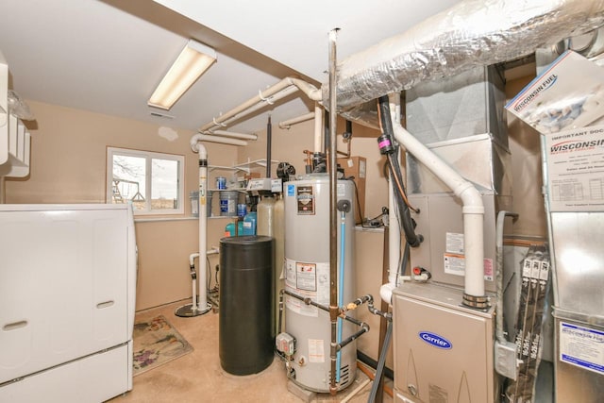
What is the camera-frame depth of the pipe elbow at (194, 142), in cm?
363.2
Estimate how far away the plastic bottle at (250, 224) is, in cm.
289.3
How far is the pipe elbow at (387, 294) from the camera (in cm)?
155.2
